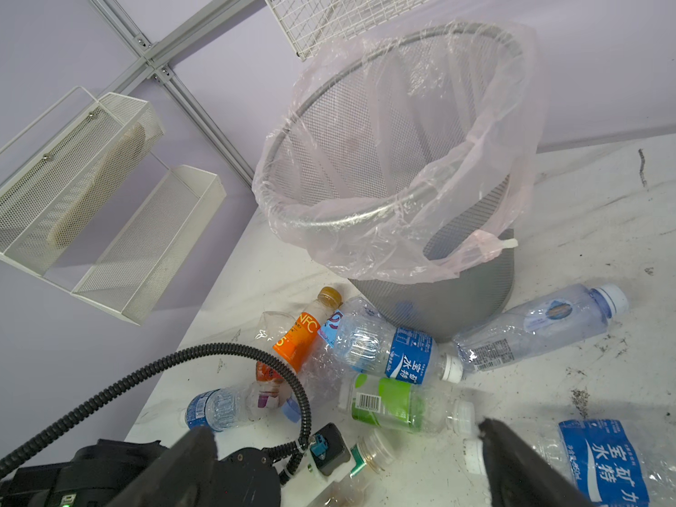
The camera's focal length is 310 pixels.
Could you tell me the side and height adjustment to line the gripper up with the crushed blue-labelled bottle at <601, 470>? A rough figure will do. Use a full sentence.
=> The end effector points straight at the crushed blue-labelled bottle at <601, 470> after shifting 21 centimeters right and 17 centimeters down.
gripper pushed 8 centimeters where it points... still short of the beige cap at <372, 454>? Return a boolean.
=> true
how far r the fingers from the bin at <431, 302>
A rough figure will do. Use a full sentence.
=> The distance separating the bin at <431, 302> from the fingertips is 26 centimeters.
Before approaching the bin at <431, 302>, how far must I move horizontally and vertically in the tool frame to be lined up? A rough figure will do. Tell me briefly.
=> Move 10 centimeters right and 10 centimeters down.
